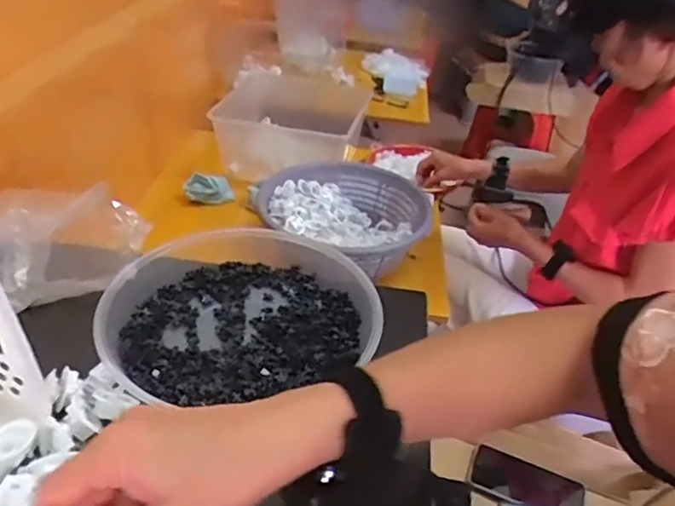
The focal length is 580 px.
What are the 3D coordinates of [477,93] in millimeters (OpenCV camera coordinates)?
(627, -715, 2585)

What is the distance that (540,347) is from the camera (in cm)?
34.5

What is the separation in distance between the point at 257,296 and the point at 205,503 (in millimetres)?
288

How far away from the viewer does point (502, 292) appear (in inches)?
43.33

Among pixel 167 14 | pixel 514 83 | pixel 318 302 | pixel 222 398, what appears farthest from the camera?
pixel 514 83

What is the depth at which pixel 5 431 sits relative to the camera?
0.394m

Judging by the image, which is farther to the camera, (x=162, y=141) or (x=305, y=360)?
(x=162, y=141)

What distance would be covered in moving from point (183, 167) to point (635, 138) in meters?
1.038

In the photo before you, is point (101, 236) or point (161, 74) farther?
point (161, 74)

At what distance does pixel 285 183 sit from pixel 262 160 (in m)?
0.264

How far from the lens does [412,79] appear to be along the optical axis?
2.121 meters

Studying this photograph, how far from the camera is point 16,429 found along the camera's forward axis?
15.49 inches

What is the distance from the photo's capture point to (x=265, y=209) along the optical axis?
1018 millimetres

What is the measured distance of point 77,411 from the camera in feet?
1.332

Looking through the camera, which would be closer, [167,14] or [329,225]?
[329,225]

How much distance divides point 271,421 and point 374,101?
5.322 ft

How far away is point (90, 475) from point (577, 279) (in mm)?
858

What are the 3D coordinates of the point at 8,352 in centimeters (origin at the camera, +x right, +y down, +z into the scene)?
(-21.8, 6.6, 38.2)

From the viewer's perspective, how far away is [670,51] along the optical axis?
793 millimetres

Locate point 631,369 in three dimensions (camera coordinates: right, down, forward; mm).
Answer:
(157, 62, 307)

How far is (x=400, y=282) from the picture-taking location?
43.36 inches

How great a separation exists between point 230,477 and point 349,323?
0.254m

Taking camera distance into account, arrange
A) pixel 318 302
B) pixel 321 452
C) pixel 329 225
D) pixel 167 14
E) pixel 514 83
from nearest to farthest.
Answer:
pixel 321 452, pixel 318 302, pixel 329 225, pixel 167 14, pixel 514 83
